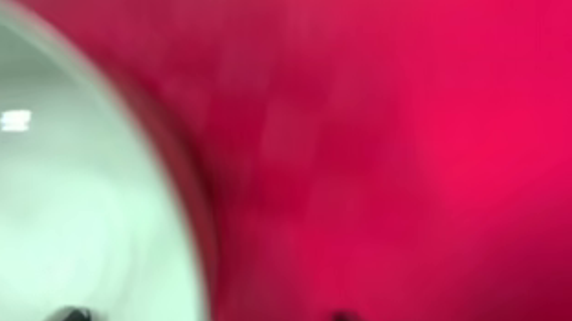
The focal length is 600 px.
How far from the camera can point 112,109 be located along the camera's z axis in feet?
0.436

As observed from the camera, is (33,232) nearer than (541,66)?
No

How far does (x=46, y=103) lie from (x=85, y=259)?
0.039m

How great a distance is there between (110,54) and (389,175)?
2.68 inches

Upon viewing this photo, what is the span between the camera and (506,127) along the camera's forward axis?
0.409 ft

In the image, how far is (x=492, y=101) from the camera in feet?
0.408

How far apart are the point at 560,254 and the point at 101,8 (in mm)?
111

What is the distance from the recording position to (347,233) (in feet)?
0.437

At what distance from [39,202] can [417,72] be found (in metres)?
0.093

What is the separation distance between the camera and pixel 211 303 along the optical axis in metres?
0.139

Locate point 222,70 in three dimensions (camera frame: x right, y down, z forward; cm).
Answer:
(-1.4, -2.0, 13.1)

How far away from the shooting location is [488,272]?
0.130 metres

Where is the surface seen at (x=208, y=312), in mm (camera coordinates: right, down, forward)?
(-18, 35, 139)

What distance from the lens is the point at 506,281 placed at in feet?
0.427

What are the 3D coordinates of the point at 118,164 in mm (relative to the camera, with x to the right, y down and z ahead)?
(-40, 1, 137)

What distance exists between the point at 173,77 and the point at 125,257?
4.5 cm

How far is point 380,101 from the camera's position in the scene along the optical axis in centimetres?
12.7

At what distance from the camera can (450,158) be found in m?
0.127
